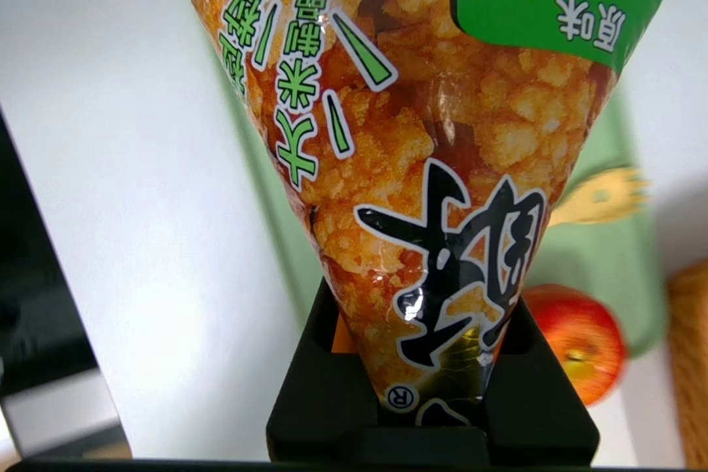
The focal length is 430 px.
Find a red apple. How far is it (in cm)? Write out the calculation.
Pixel: (579, 341)
Edges: (554, 284), (614, 387)
Span in pixels = sqrt((614 - 554)^2 + (387 - 284)^2) = 119 px
Physical span: about 7.4 cm
Depth = focal length * physical span / span in pixels = 430 * 7.4 / 119 = 26.7 cm
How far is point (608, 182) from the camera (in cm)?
33.2
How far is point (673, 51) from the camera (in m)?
0.35
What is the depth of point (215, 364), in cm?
30.5
